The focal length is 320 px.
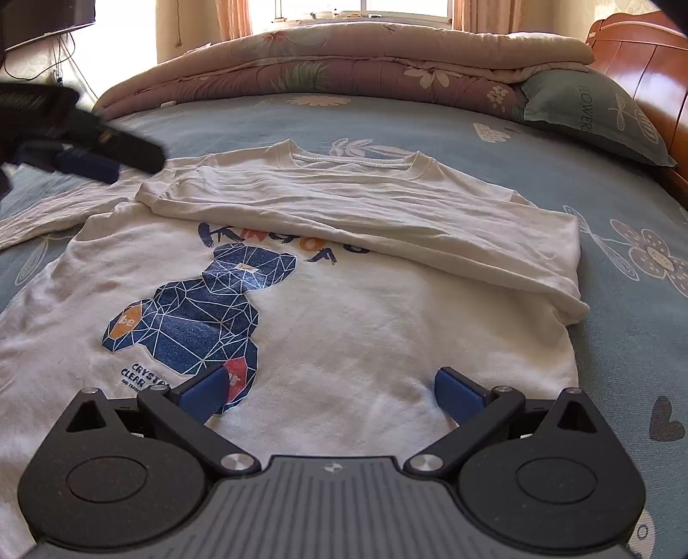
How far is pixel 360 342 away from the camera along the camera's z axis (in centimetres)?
15.7

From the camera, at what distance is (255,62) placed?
743 mm

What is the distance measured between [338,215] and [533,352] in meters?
0.157

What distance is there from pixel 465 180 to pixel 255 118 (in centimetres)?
42.3

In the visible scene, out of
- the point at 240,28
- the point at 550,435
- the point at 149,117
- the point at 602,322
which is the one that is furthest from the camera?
the point at 240,28

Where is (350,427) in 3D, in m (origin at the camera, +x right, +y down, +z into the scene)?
(0.008, 0.055, 0.126)

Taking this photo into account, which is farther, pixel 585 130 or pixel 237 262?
pixel 585 130

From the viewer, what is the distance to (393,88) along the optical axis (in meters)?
0.679

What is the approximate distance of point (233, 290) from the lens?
0.185 metres

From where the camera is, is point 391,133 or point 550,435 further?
point 391,133

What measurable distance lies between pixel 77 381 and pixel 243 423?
0.348 feet

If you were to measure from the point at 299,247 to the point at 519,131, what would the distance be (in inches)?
23.18

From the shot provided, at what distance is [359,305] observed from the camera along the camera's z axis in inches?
6.84

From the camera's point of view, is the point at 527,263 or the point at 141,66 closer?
the point at 527,263

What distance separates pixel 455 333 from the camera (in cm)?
15.7

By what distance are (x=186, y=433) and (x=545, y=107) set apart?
2.560ft

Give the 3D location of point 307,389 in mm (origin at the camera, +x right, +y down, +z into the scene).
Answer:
(-11, 42, 140)

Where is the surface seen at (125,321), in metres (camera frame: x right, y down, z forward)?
(-0.126, 0.016, 0.166)

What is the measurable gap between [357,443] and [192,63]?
45.89 inches

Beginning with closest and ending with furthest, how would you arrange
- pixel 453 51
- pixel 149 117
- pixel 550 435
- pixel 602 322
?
pixel 550 435
pixel 602 322
pixel 453 51
pixel 149 117

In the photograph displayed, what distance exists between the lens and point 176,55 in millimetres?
1740

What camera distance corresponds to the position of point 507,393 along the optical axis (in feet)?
0.270

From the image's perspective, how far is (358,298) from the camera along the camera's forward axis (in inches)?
6.98
